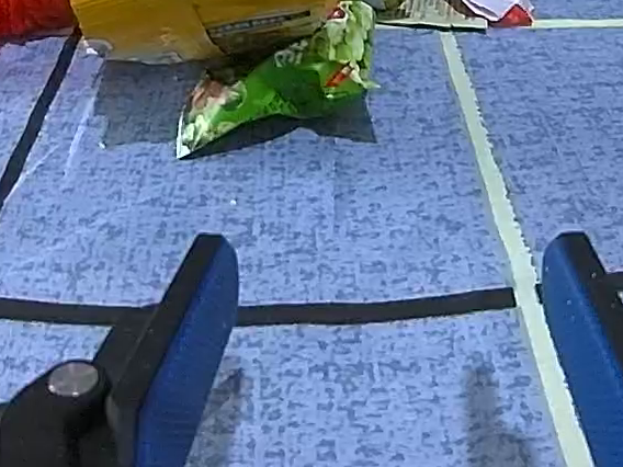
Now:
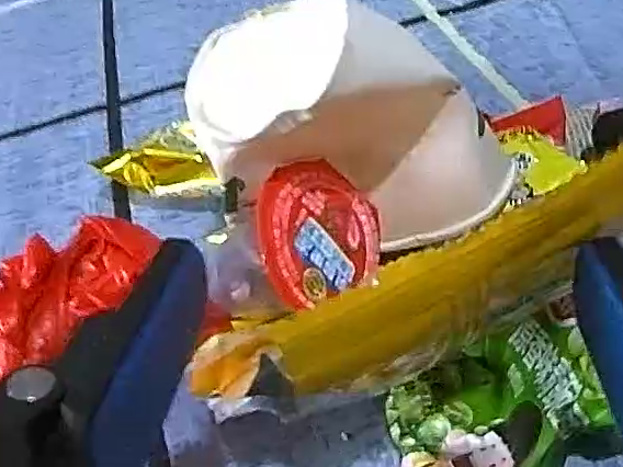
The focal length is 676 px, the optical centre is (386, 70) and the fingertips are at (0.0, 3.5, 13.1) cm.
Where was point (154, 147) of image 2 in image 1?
out of view
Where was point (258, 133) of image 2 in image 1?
out of view
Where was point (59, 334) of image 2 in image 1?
out of view
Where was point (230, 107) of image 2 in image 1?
out of view
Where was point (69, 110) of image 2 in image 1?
out of view
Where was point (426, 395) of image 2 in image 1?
[231, 57]
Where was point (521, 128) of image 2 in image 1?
out of view
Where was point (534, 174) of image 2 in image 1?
out of view
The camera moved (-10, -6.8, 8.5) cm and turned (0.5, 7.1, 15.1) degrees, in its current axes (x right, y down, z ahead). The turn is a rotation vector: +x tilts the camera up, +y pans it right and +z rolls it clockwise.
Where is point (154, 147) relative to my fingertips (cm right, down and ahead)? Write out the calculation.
In image 1: out of view, so can't triangulate
Depth: about 24.3 cm
Right of the camera: about -8.7 cm
Down from the camera: about 2.9 cm
From the fingertips = (right, down, depth) - fingertips = (-8.7, 2.9, 24.3) - (0.0, 3.5, 13.1) = (-8.7, -0.6, 11.2) cm
Would the fingertips close on that exact spot? no
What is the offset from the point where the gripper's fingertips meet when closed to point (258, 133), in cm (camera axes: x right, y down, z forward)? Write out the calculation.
In image 1: out of view, so can't triangulate
Depth: about 15.7 cm
Right of the camera = (x - centre x) * depth / focal length = (258 - 386) * 15.7 / 676 = -3.0 cm
Down from the camera = (y - centre y) * depth / focal length = (133 - 70) * 15.7 / 676 = 1.5 cm
From the fingertips = (right, down, depth) - fingertips = (-3.0, 1.5, 15.7) - (0.0, 3.5, 13.1) = (-3.0, -2.0, 2.6) cm
Would the fingertips close on that exact spot? no
